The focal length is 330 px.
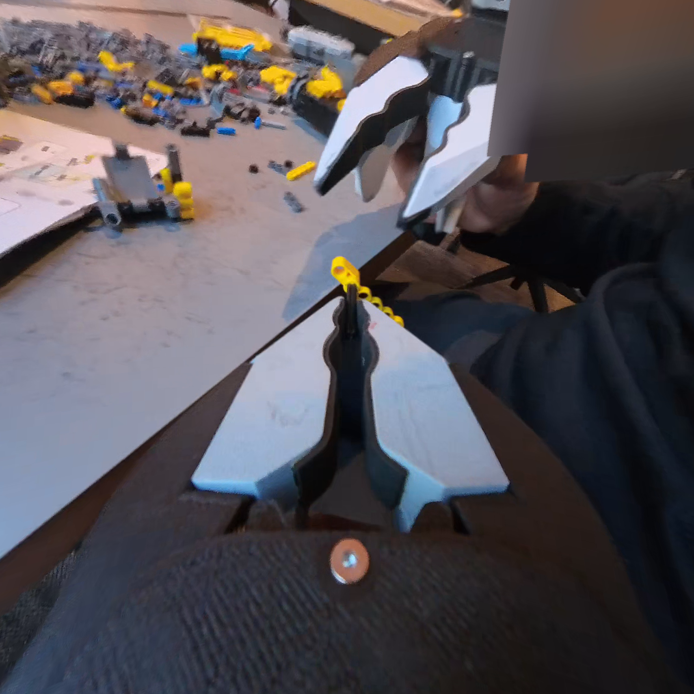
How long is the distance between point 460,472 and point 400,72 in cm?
19.5

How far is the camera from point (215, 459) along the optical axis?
7.0cm

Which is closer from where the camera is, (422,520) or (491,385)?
(422,520)

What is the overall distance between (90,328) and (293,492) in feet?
0.445

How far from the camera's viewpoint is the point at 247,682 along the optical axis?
0.041 meters

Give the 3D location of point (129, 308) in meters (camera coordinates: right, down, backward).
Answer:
(-0.105, -0.019, -0.160)

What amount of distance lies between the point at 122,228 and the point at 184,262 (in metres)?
0.046

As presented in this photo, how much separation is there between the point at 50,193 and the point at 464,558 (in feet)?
0.845

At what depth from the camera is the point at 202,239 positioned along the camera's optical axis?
0.202 metres

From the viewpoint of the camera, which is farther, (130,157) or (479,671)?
(130,157)

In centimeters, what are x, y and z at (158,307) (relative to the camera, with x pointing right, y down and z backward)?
(-9.4, -2.0, -16.4)

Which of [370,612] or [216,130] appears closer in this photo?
[370,612]

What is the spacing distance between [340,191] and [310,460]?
26.2cm

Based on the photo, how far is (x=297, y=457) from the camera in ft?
0.232

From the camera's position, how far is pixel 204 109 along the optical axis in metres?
0.313

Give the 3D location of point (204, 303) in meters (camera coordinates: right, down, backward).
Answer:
(-0.074, -0.023, -0.172)

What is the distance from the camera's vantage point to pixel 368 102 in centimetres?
15.3

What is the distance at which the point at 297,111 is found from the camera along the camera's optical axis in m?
0.357

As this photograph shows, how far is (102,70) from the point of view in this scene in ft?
1.018

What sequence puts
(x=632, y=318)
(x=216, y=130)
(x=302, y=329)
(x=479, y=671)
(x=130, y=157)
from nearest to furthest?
(x=479, y=671) → (x=302, y=329) → (x=632, y=318) → (x=130, y=157) → (x=216, y=130)

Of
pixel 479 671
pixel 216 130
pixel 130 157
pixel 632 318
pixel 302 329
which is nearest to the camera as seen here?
pixel 479 671

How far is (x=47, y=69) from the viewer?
0.949 ft

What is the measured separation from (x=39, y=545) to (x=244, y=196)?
0.221 meters
